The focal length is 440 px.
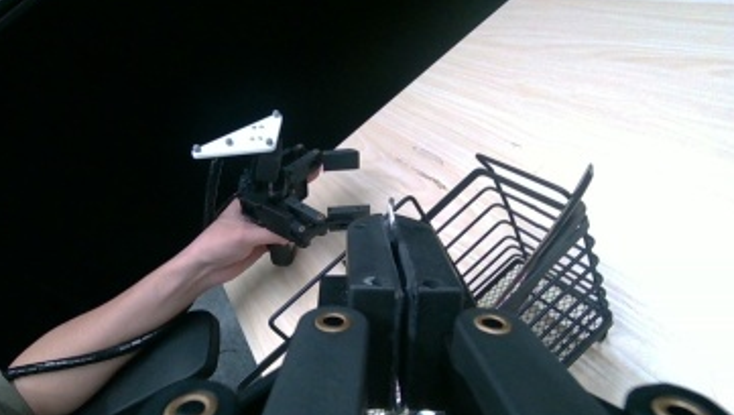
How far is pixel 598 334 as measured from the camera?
280mm

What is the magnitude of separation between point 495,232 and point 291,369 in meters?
0.368

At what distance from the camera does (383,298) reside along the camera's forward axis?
0.079m

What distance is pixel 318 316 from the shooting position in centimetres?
7.2

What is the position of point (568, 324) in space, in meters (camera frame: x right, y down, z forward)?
(0.139, 0.081, 0.312)

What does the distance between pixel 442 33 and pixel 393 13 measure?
0.623 ft

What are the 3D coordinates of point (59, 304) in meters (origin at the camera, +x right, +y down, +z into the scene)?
(-0.834, 0.262, 1.134)

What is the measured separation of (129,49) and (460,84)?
762 millimetres

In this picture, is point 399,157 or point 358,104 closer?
point 399,157

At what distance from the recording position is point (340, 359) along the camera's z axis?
0.205ft

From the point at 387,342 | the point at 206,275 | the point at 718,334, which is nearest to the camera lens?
the point at 387,342

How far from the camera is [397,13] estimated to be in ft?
4.079

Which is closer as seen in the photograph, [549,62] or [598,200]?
[598,200]

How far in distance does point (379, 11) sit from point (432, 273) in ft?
4.116

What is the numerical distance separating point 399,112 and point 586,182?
1.390ft

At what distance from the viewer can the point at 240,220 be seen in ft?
1.422

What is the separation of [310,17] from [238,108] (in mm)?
295

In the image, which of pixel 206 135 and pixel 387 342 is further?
pixel 206 135

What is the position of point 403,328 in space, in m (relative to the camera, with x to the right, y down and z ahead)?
(0.007, 0.022, 0.082)

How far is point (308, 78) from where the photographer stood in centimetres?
119.7

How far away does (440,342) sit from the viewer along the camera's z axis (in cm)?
7.9

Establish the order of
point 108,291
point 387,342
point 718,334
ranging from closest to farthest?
1. point 387,342
2. point 718,334
3. point 108,291

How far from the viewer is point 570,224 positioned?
0.220 metres
